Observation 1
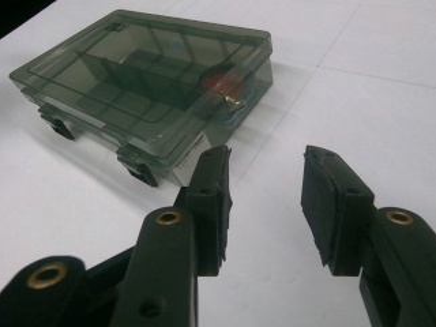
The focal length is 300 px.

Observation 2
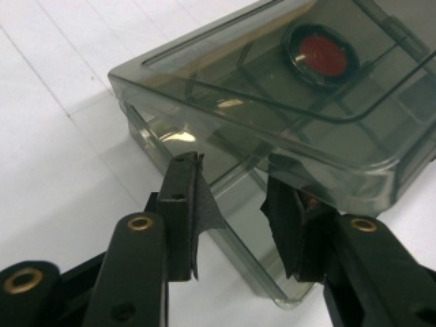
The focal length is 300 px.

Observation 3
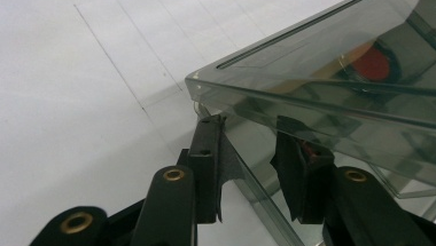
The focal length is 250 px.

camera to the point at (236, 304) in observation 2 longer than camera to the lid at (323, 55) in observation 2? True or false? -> False.
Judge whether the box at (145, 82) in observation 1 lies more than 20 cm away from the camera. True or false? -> True.
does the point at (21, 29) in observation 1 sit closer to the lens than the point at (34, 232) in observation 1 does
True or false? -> False.
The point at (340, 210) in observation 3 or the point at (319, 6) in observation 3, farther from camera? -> The point at (319, 6) in observation 3.
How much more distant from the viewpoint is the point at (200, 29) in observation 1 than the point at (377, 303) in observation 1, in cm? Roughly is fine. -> 20 cm.
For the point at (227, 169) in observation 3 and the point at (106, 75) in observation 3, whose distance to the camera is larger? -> The point at (106, 75) in observation 3.
